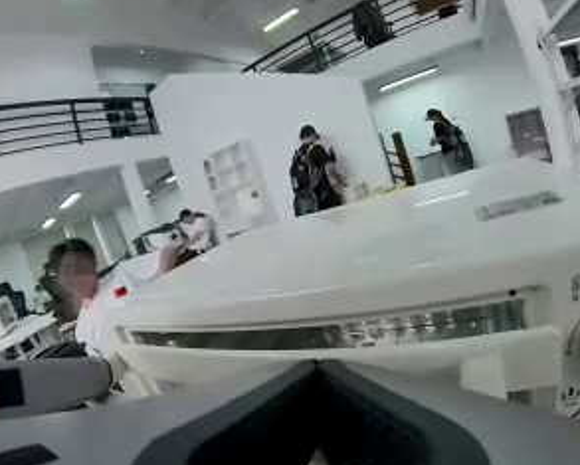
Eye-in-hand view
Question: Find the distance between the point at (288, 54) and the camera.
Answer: The distance from the camera to the point at (288, 54) is 4803 millimeters.

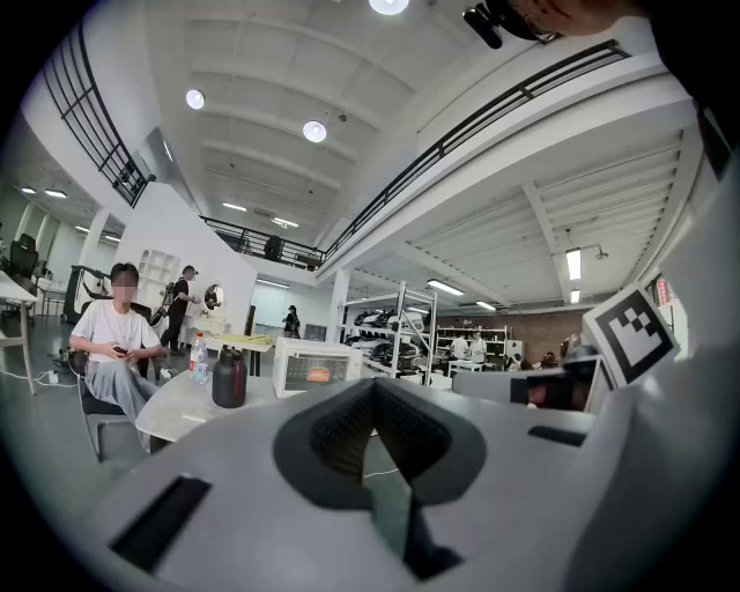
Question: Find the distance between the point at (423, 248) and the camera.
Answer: The distance from the camera to the point at (423, 248) is 2864 millimeters.

